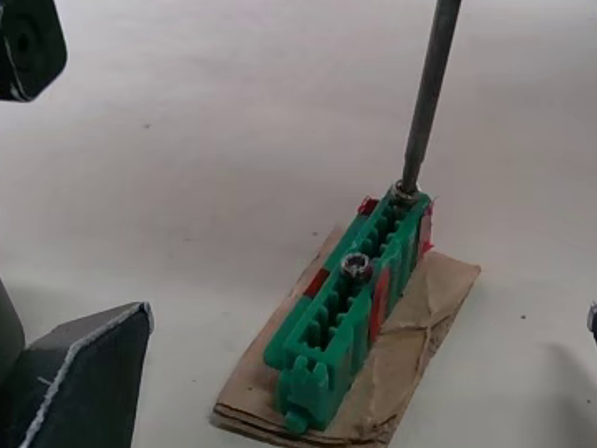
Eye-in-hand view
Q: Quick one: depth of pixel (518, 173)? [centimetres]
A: 15.0 cm
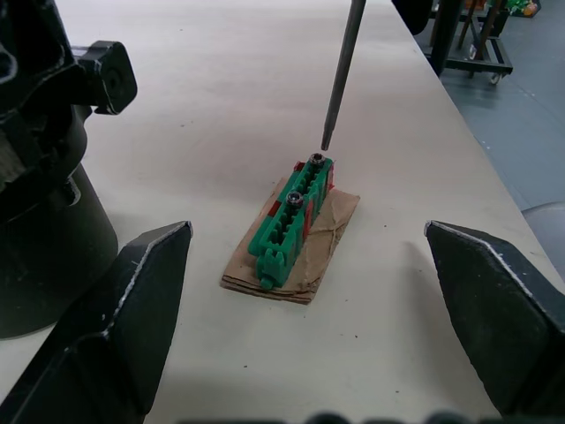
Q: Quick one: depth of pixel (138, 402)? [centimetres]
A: 6.6 cm
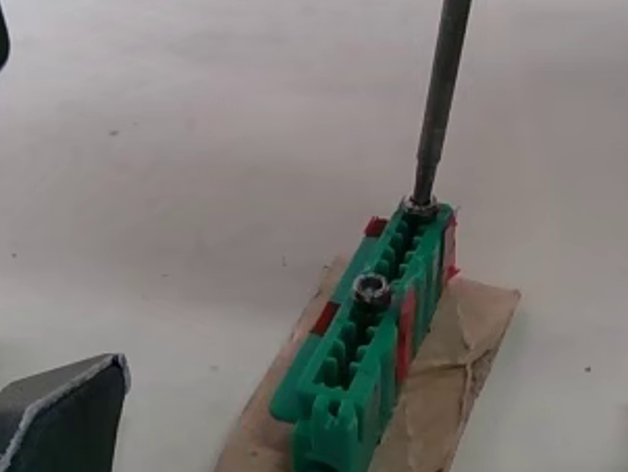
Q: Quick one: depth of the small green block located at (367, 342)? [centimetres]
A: 9.9 cm
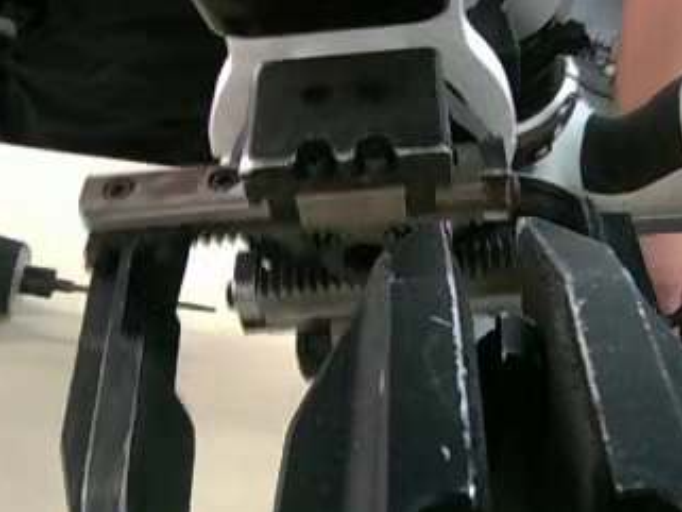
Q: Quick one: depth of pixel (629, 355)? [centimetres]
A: 6.6 cm
